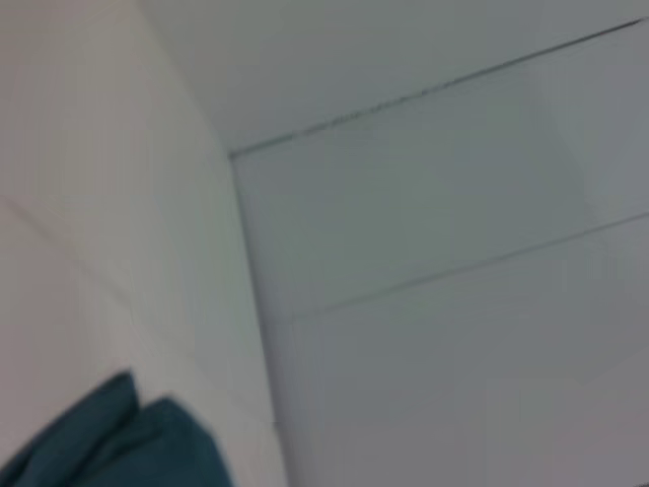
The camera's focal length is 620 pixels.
(1) Which is more close to camera, the surface at <594, 355> or the surface at <579, 130>?
Solution: surface at <594, 355>
(2) Along the viewing direction, how far away is the surface at <545, 145>? (Unit: centimeters) No need to be exact. Just the number.
Solution: 105
(3) Quick one: the surface at <56, 450> or the surface at <376, 432>, which is farther out from the camera?
Solution: surface at <376, 432>
(4) Give the depth of the surface at <477, 67> relative to the camera. (Unit: centimeters) No need to be exact. Just the number.
Solution: 113
(5) What's the range from the camera to the surface at <607, 377>? (Unit: centimeters) No need to be exact. Just the number.
Solution: 85
(6) Work out how far the surface at <477, 67> is from the surface at <607, 377>. (Unit: centimeters) No need to be exact. Just the number.
Solution: 59
